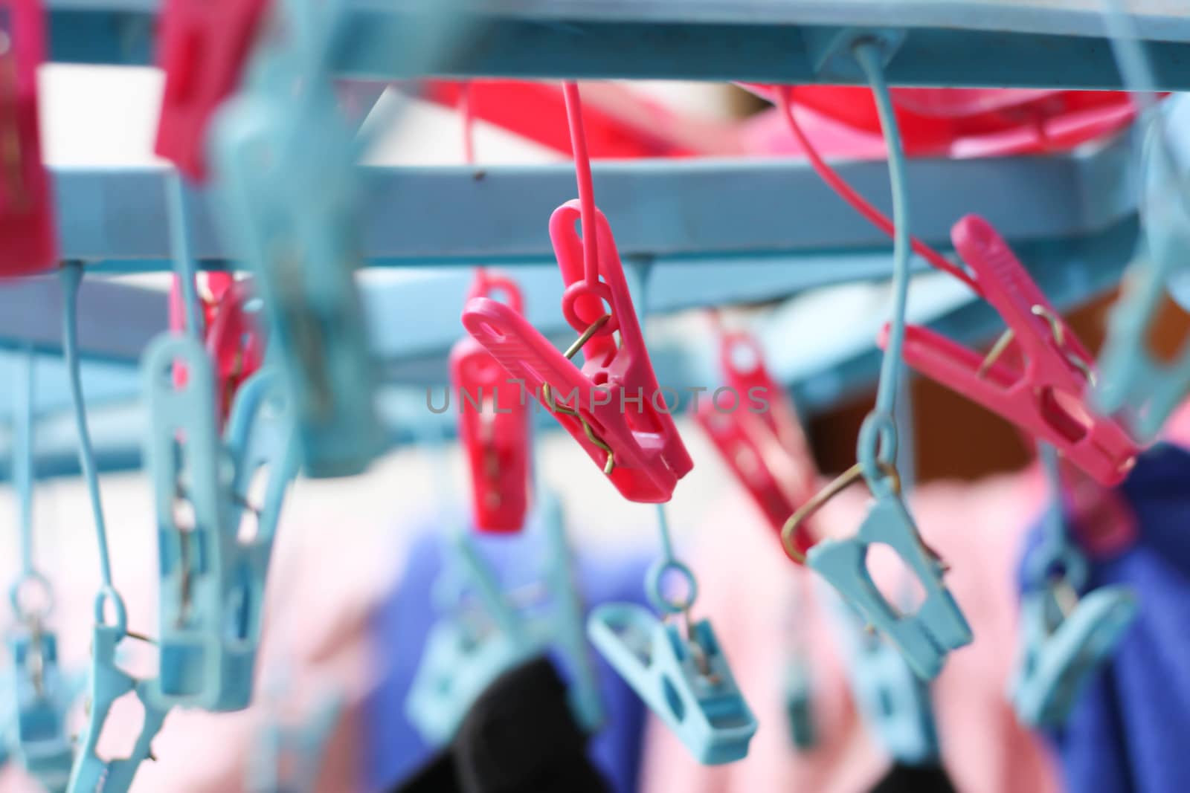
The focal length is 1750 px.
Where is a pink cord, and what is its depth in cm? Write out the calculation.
Position in the image: (860, 200)
Edges: (777, 107), (982, 295)
Span in pixels = √((982 − 777)² + (295 − 107)²) = 278 px
Physical span ≈ 5.7 cm
Depth = focal length × physical span / span in pixels = 1750 × 5.7 / 278 = 35.9 cm
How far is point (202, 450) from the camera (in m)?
0.302
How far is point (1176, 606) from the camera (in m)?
0.527
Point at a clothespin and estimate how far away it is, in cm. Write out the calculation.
Position in the image: (606, 362)
Edges: (567, 87), (638, 501)
Span in pixels = √((638 − 567)² + (501 − 87)²) = 420 px
Physical span ≈ 7.7 cm
Depth = focal length × physical span / span in pixels = 1750 × 7.7 / 420 = 32.1 cm
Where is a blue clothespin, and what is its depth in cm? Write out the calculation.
Position in the image: (195, 531)
Edges: (178, 338), (195, 705)
Span in pixels = √((195 − 178)² + (705 − 338)²) = 367 px
Physical span ≈ 6.6 cm
Depth = focal length × physical span / span in pixels = 1750 × 6.6 / 367 = 31.5 cm
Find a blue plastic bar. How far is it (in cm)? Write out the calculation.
Position in the image: (638, 208)
Edges: (63, 225), (1130, 192)
Span in pixels = √((1130 − 63)² + (225 − 192)²) = 1068 px
Physical span ≈ 23.7 cm
Depth = focal length × physical span / span in pixels = 1750 × 23.7 / 1068 = 38.8 cm
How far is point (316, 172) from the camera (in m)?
0.244
